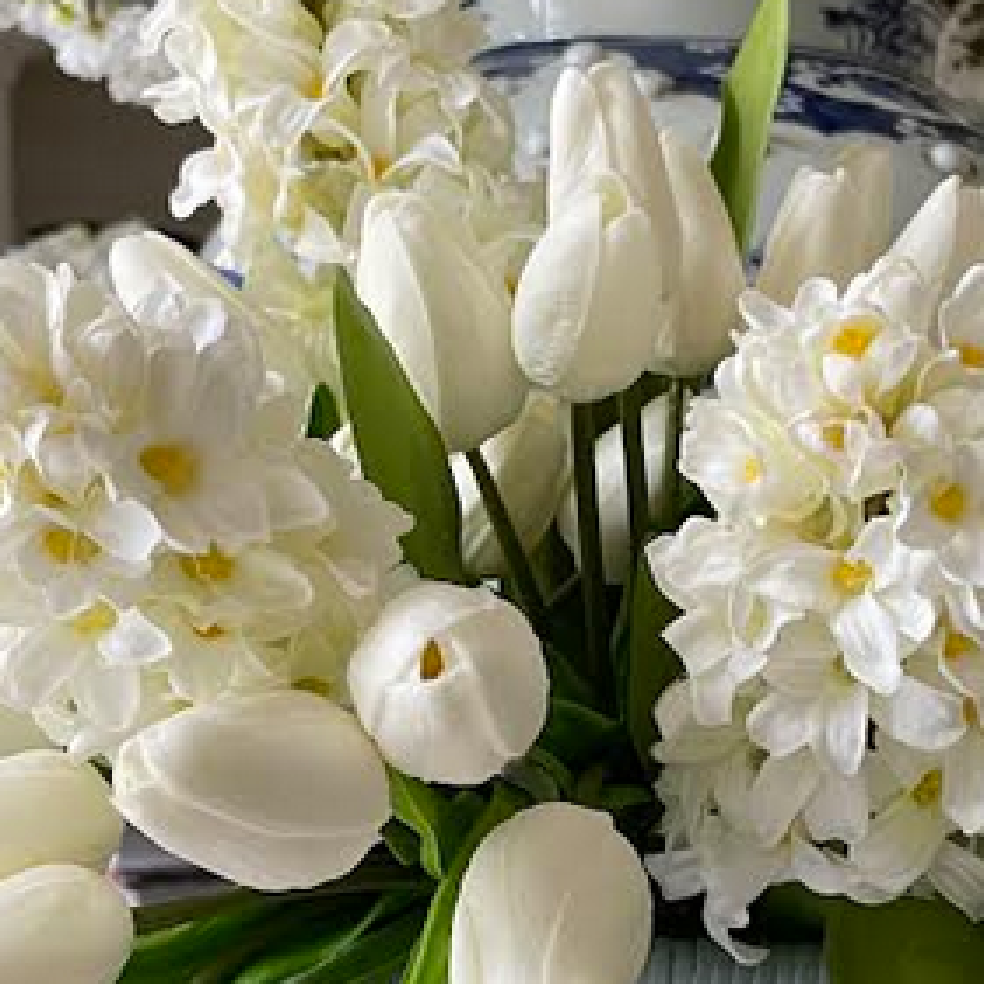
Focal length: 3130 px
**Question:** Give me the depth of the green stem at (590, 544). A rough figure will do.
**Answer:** I'd estimate 64 cm.

